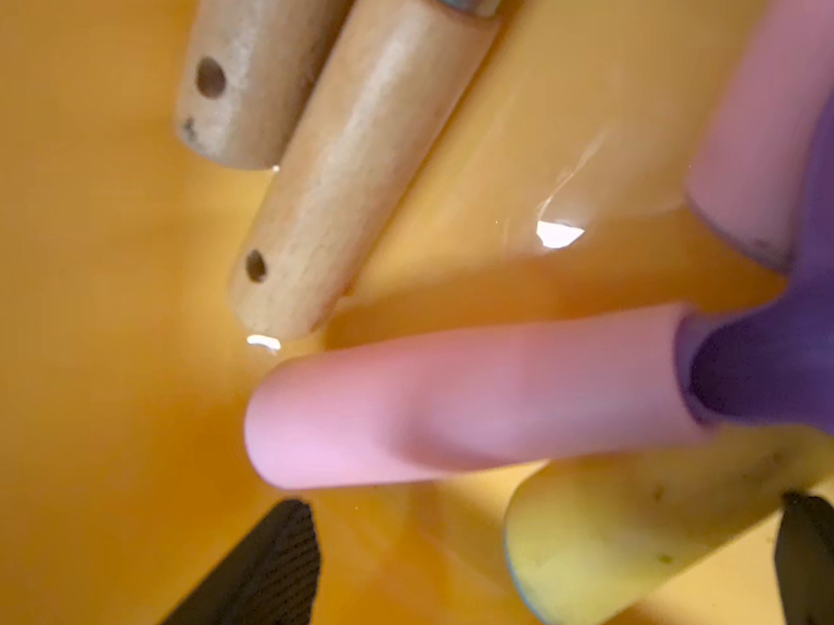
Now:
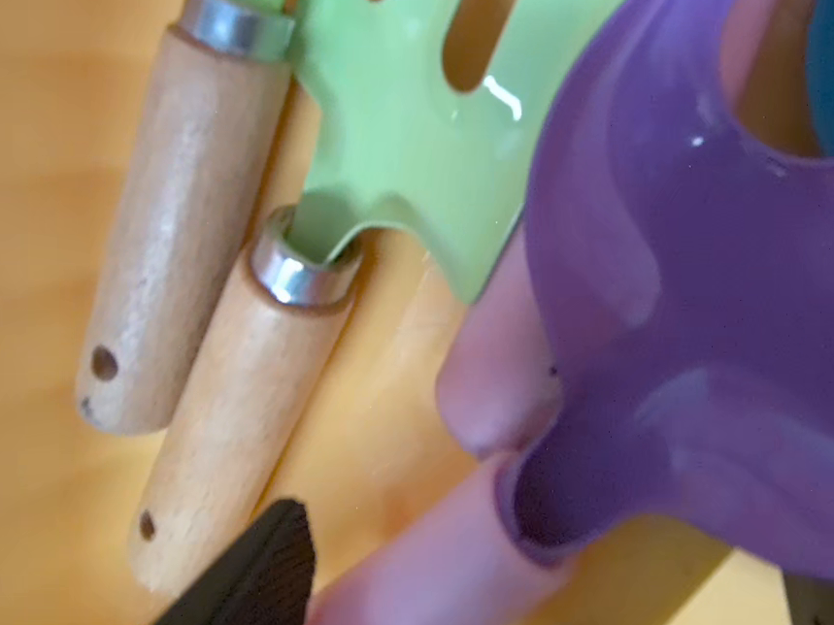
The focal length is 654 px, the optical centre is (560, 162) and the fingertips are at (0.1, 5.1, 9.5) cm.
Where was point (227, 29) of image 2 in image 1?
out of view
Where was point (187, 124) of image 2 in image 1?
out of view
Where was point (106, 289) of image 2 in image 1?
out of view
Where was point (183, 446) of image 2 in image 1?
[305, 175]
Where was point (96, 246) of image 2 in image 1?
out of view
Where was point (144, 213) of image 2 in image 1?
out of view
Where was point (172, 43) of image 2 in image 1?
out of view
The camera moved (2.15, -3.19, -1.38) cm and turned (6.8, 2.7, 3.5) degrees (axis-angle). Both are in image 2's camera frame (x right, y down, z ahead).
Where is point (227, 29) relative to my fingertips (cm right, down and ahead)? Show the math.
Same point in image 1: out of view, so can't triangulate
Depth by eye ~ 10.6 cm
Right of the camera ~ -5.4 cm
Down from the camera ~ -2.0 cm
From the fingertips = (right, down, depth) - fingertips = (-5.4, -2.0, 10.6) - (0.1, 5.1, 9.5) = (-5.5, -7.1, 1.1) cm
Between the fingers? no
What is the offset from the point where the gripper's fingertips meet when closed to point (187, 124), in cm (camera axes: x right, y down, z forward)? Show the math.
Same point in image 1: out of view, so can't triangulate
Depth by eye ~ 11.1 cm
Right of the camera = (x - centre x) * depth / focal length = (187 - 560) * 11.1 / 654 = -6.3 cm
Down from the camera = (y - centre y) * depth / focal length = (124 - 162) * 11.1 / 654 = -0.6 cm
From the fingertips = (right, down, depth) - fingertips = (-6.3, -0.6, 11.1) - (0.1, 5.1, 9.5) = (-6.4, -5.7, 1.6) cm
Between the fingers? no
